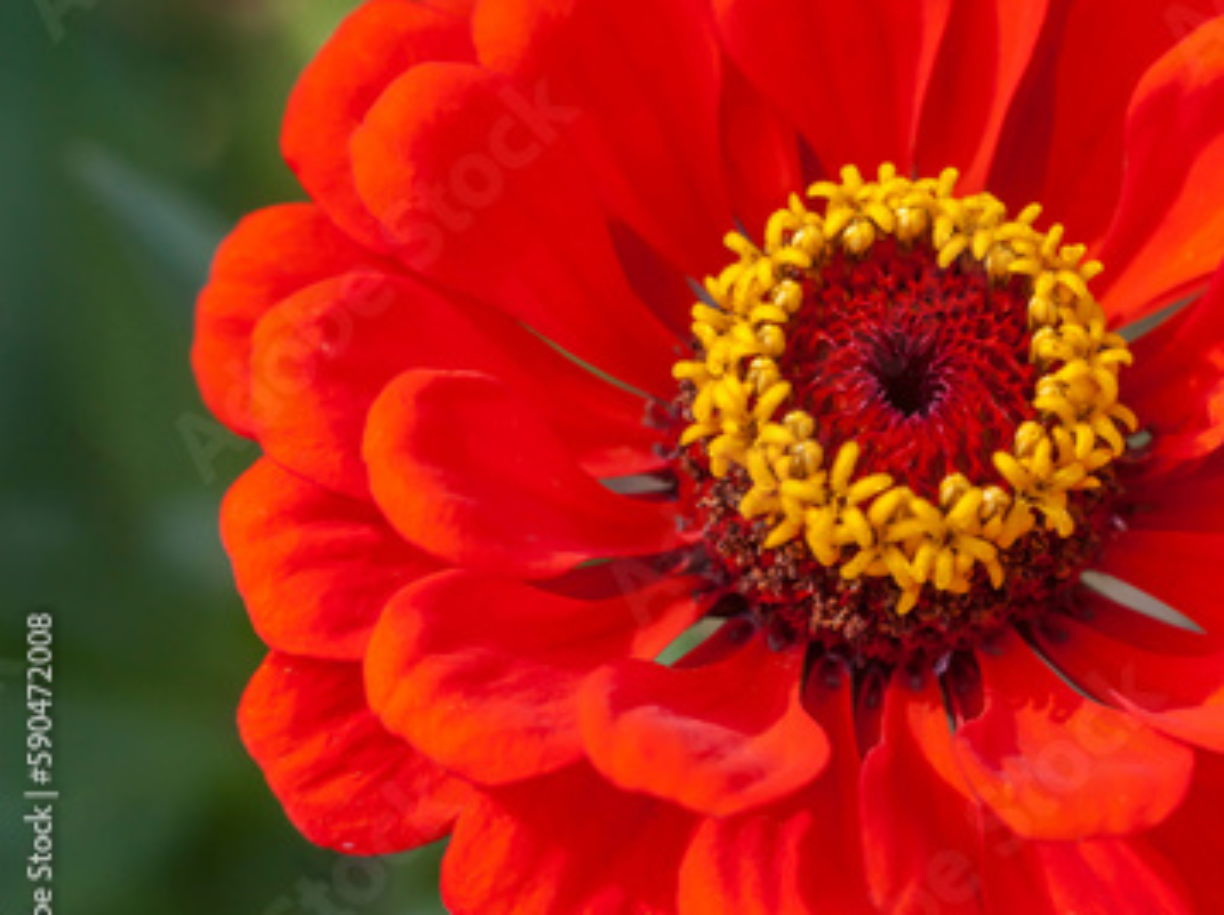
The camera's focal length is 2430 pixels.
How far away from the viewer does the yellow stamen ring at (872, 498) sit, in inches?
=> 5.3 inches or so.
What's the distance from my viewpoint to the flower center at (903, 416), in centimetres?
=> Roughly 13.7 centimetres.
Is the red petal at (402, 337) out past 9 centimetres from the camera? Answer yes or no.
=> Yes
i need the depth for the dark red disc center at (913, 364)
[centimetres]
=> The camera is 13.8 centimetres from the dark red disc center at (913, 364).
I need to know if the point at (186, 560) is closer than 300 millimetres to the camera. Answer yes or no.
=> Yes
